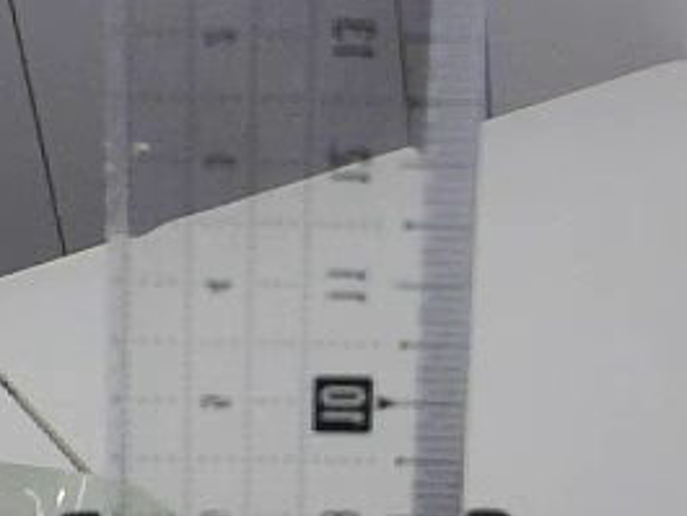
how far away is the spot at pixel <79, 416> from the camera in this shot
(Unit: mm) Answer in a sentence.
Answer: The range from the camera to the spot at pixel <79, 416> is 571 mm.
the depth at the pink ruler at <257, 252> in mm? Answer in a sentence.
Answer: No pink ruler in view, so I can't say.
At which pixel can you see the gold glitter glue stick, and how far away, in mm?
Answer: I don't see the gold glitter glue stick anywhere in the frame.
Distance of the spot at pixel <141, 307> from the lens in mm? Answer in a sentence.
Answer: The spot at pixel <141, 307> has a depth from the camera of 108 mm.
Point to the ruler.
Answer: <286, 177>
